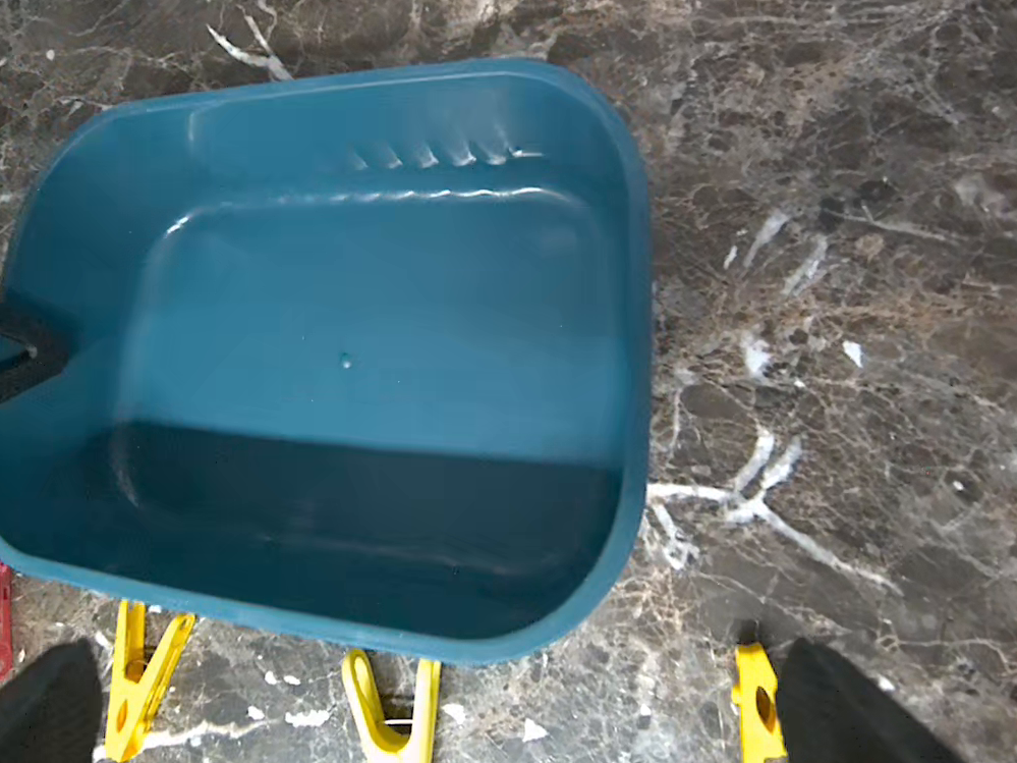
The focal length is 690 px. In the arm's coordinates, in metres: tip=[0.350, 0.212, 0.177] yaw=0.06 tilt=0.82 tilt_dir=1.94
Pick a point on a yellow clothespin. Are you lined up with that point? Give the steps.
Yellow clothespin: at (399, 753)
Going straight down, the gripper lands at: (548, 598)
Error right in the picture ≈ -0.065 m
Error up in the picture ≈ -0.055 m
Picture right, in the arm's axes = (cos(yaw), sin(yaw)) = (cos(0.06), sin(0.06)) = (0.998, 0.060)
Picture up, in the arm's axes = (-sin(yaw), cos(yaw)) = (-0.060, 0.998)
Move = error right * picture right + error up * picture up = -0.065 * (0.998, 0.060) + (-0.055) * (-0.060, 0.998) = (-0.062, -0.059) m
New position = tip + move = (0.350, 0.212) + (-0.062, -0.059) = (0.288, 0.153) m
Distance to move = sqrt((-0.062)^2 + (-0.059)^2) = 0.086 m
Lined up (within 0.02 m)? 0.086 >= 0.02, so no
